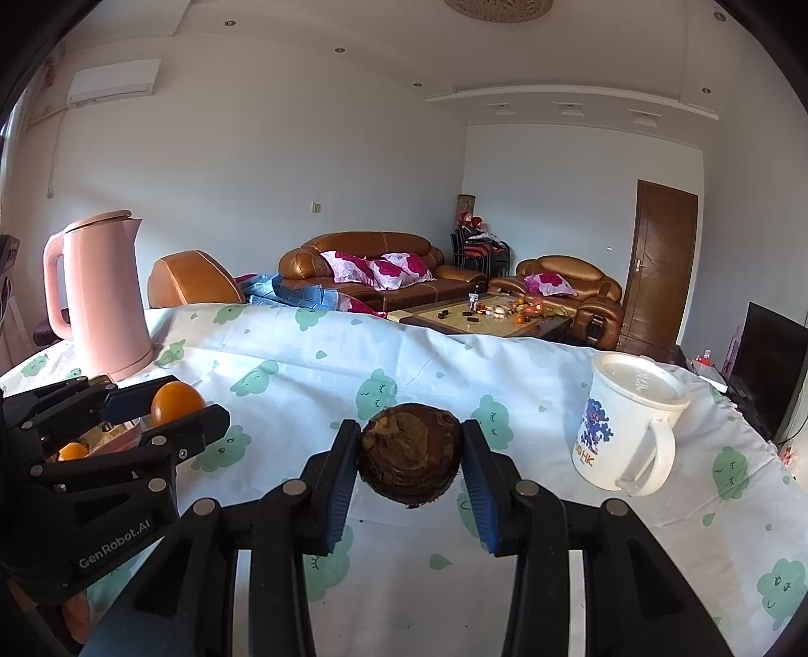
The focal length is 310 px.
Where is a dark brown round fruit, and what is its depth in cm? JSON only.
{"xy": [410, 450], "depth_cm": 10.2}
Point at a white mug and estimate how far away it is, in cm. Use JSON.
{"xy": [635, 402], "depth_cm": 17.4}
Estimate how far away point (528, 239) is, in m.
3.844
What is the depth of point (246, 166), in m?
2.013
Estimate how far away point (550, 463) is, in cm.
24.3
